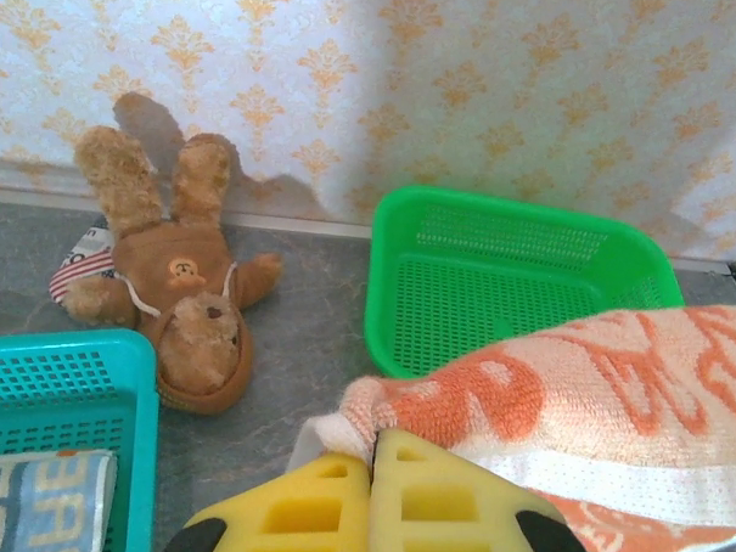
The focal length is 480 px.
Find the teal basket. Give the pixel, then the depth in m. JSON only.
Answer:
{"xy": [56, 344], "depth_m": 0.404}

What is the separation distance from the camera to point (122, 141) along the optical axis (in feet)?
1.549

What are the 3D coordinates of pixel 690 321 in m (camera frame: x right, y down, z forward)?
(0.106, 0.015, 0.156)

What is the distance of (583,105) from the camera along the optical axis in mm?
532

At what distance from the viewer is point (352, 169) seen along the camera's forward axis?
608 millimetres

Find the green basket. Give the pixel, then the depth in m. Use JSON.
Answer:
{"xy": [500, 207], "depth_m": 0.600}

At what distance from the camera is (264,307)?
22.66 inches

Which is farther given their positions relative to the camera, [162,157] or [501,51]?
[162,157]

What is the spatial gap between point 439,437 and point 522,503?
35 millimetres

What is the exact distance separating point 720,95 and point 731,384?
0.534 m

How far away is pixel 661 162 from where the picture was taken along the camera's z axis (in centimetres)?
60.4

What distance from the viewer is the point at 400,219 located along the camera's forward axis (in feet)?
1.957

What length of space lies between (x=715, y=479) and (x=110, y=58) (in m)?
0.571

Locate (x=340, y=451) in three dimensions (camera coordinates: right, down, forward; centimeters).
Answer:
(-0.5, 3.1, 8.4)

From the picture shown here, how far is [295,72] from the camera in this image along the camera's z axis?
49.6 cm

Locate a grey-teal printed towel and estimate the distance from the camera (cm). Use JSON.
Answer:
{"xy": [38, 501], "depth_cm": 39.3}

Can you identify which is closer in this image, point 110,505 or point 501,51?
point 110,505

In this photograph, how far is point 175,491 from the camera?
0.451 m

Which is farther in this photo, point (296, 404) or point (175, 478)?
point (296, 404)

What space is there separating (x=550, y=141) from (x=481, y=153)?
82mm
